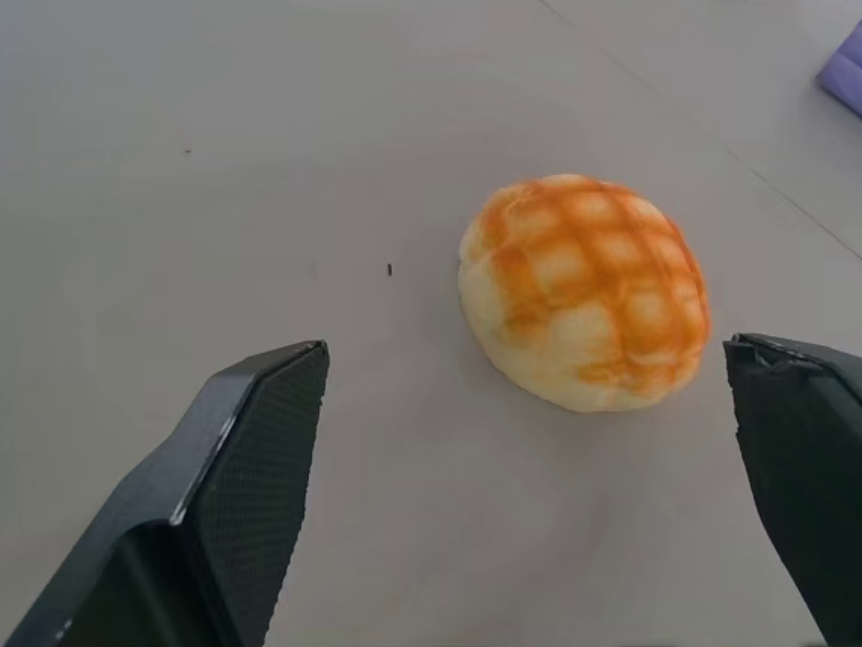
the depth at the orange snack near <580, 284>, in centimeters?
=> The orange snack near <580, 284> sits about 18.5 cm away.
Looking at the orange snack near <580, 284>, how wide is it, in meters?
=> Around 0.085 m across.
